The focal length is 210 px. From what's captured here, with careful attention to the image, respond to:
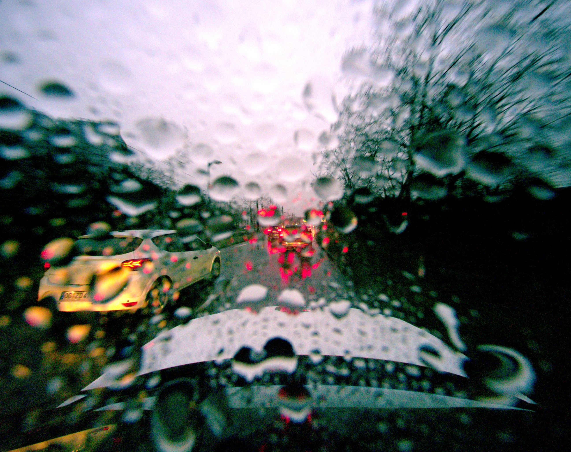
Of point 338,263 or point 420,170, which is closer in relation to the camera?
point 338,263

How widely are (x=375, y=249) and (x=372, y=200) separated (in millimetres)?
15005

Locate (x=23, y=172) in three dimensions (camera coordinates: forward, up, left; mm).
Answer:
(22154, 5379, 27552)

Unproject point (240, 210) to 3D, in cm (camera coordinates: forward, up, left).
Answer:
(6129, 403, 1396)

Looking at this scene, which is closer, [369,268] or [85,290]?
[85,290]

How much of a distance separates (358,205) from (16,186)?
40.8 meters

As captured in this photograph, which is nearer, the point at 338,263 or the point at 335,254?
the point at 338,263

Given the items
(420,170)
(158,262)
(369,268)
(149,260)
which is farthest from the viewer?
(420,170)

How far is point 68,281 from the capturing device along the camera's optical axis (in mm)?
2725

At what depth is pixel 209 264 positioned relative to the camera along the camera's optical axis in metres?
5.73

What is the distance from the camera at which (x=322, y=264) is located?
10705 mm

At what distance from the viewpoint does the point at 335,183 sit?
2163 cm

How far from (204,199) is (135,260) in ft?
133

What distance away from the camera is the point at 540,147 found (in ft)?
22.5

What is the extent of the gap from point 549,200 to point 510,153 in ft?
7.38

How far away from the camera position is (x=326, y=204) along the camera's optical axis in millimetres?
53752

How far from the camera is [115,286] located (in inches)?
115

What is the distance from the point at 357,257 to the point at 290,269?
3.58 m

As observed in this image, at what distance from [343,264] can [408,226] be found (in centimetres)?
525

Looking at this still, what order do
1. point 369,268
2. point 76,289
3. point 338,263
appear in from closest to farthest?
point 76,289, point 369,268, point 338,263

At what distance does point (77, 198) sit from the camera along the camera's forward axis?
2512 centimetres

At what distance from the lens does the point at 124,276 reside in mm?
3023

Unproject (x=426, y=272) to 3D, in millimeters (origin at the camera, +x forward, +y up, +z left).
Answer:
(5289, -1169, -3386)
